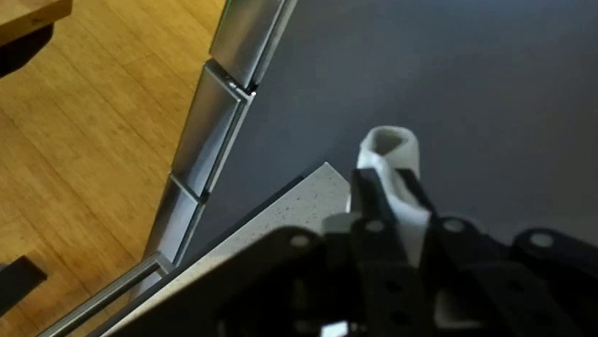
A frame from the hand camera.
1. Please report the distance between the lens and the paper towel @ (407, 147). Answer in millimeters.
176 mm
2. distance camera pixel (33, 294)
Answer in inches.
48.7 in
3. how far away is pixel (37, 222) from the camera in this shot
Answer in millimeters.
1333 mm
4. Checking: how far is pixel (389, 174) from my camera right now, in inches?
6.4 in
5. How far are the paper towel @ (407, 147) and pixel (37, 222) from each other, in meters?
1.360 m
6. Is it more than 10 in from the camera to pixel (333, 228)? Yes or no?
no
